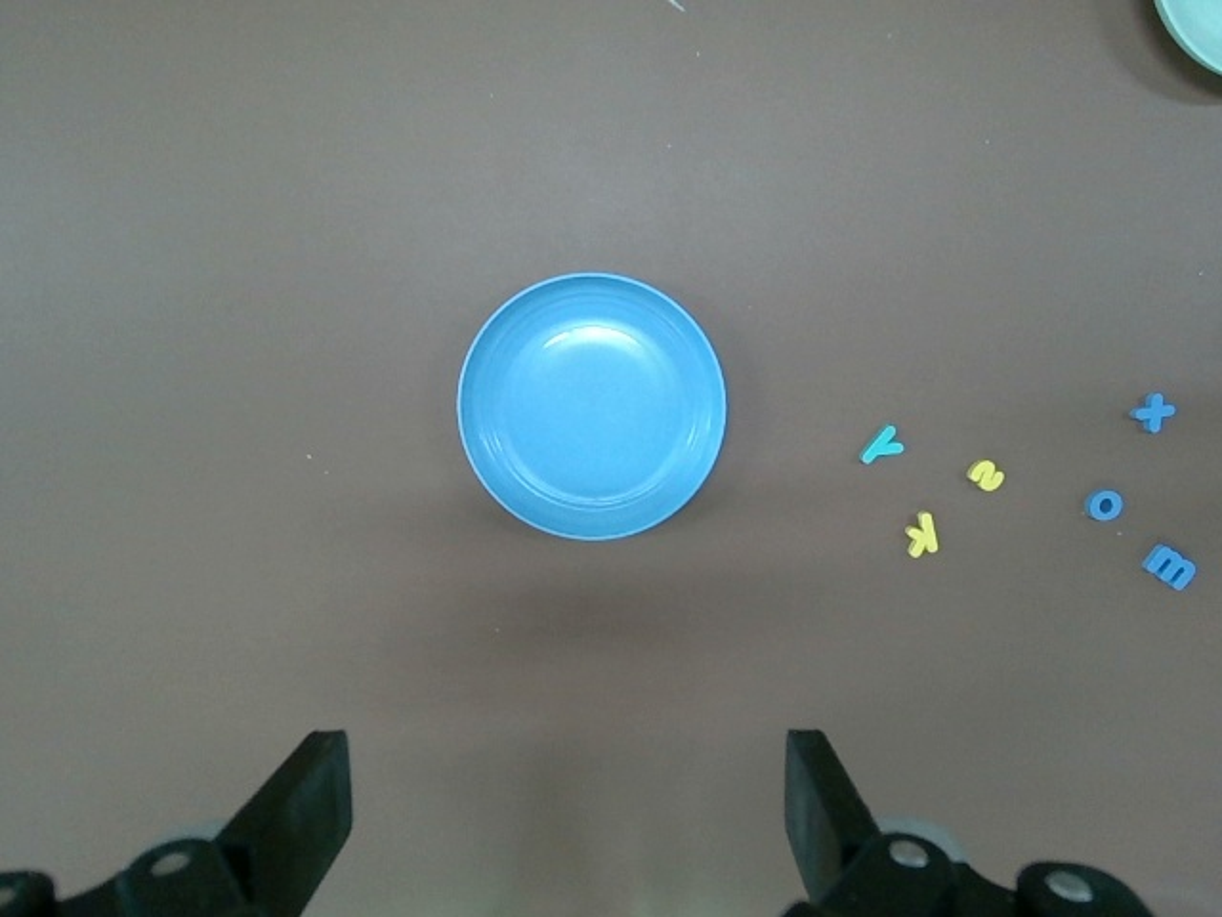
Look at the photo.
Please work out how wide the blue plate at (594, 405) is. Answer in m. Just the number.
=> 0.198
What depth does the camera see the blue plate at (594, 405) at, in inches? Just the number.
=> 22.2
